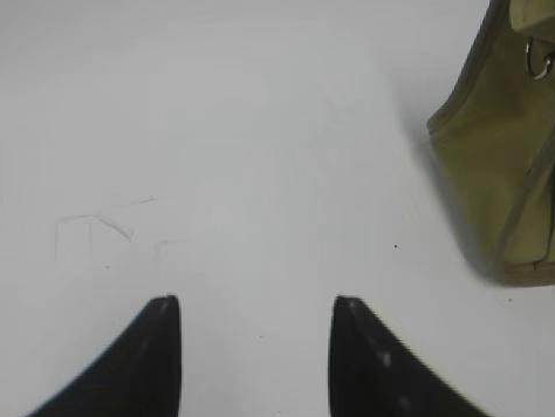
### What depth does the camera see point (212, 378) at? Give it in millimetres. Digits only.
355

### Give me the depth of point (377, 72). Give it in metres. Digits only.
0.546

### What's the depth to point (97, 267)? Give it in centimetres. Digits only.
40.1

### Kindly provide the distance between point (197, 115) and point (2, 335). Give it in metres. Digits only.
0.236

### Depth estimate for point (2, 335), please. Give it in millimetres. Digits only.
365

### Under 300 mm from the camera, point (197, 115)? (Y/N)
N

